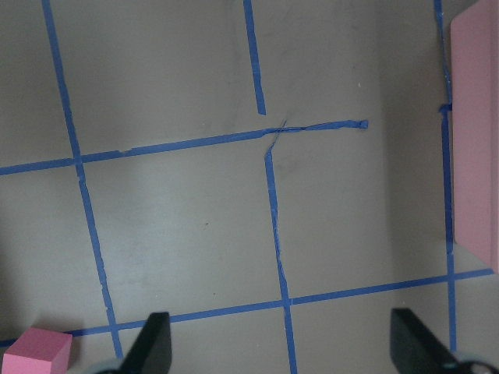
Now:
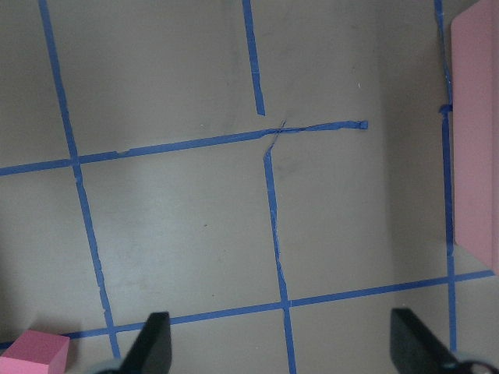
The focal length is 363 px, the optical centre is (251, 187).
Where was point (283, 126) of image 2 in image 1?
[284, 125]
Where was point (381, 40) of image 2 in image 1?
[381, 40]
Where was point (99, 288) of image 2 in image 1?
[101, 286]
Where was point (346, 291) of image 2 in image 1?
[346, 290]
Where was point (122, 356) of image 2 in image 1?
[123, 355]
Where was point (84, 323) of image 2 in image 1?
[87, 321]
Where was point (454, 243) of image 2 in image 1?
[454, 242]
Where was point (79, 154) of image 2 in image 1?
[81, 153]
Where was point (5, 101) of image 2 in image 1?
[8, 101]
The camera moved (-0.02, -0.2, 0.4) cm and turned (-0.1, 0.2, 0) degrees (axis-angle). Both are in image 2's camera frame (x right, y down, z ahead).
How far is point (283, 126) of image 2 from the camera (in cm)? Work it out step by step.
Same point in image 1: (284, 125)
Lens distortion: small
With the camera's turn undone = (284, 125) rotated by (0.1, -0.2, 0) degrees = (283, 124)
Disparity in y = 124 - 126 = -2 px, too small to triangulate
Depth by eye ~ 47.1 cm
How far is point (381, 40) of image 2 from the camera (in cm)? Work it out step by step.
Same point in image 1: (381, 40)
Lens distortion: small
With the camera's turn undone = (381, 40) rotated by (0.1, -0.2, 0) degrees = (380, 39)
Disparity in x = 380 - 381 = -1 px, too small to triangulate
Depth by eye ~ 45.9 cm
